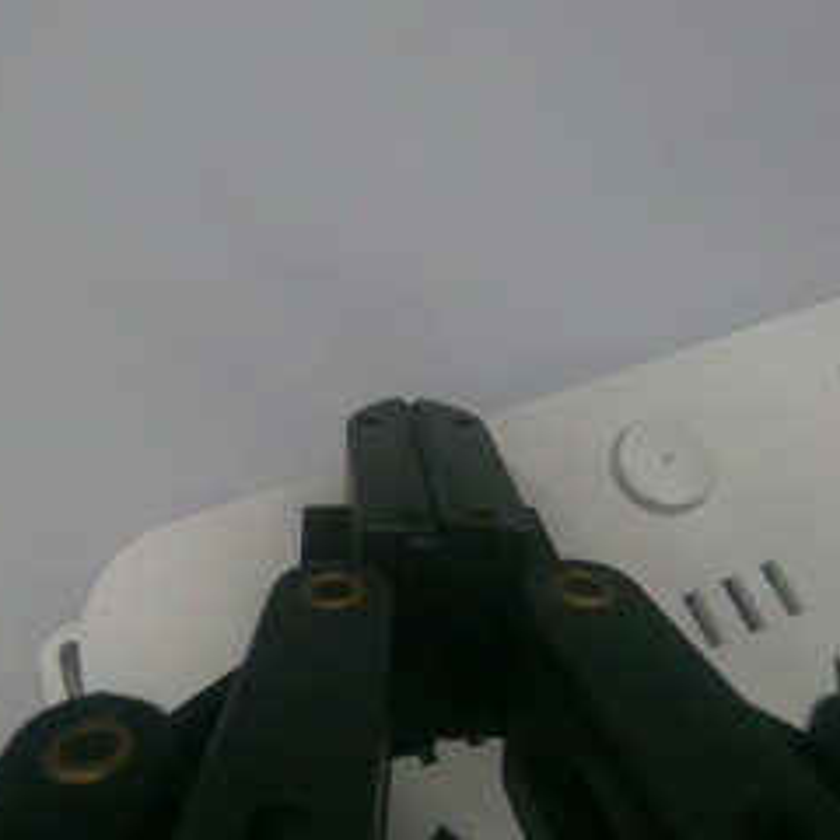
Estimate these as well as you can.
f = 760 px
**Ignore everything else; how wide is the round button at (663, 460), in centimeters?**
Maybe 1.4 cm.

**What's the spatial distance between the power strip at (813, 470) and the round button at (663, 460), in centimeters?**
Around 2.3 cm.

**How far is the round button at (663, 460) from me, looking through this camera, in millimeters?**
111 mm, roughly.

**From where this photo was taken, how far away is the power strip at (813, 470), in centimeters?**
I'd say 11.2 cm.

